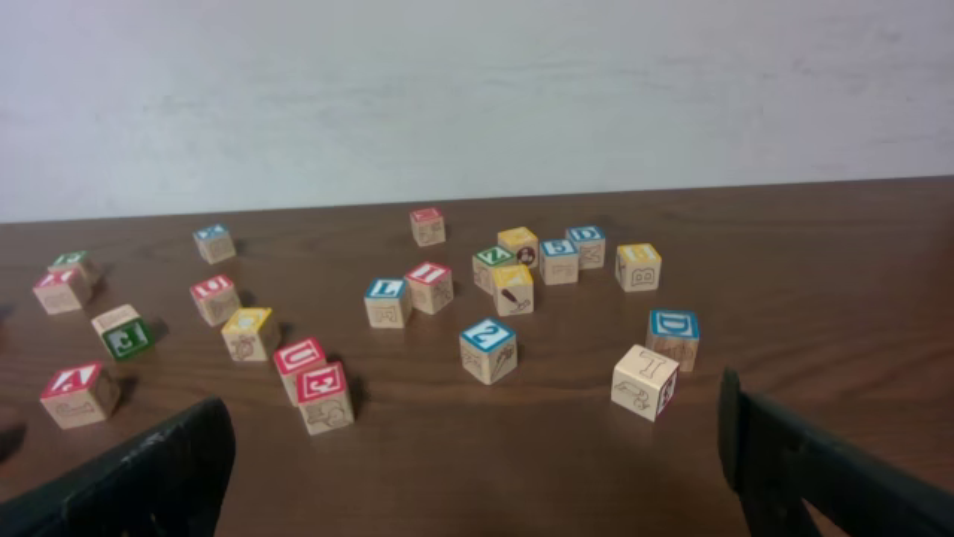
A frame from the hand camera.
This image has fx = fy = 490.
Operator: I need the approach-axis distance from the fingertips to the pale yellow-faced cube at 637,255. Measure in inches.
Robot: 12.5 inches
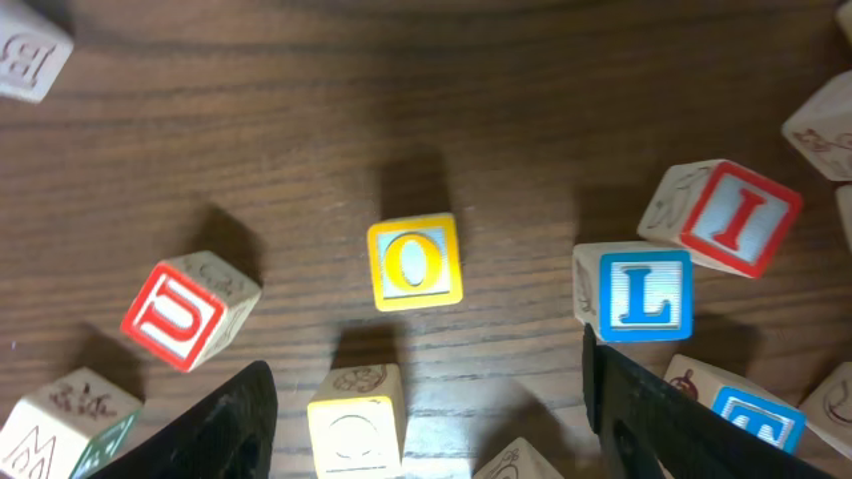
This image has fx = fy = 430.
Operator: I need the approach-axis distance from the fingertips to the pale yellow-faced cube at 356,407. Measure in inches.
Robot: 1.6 inches
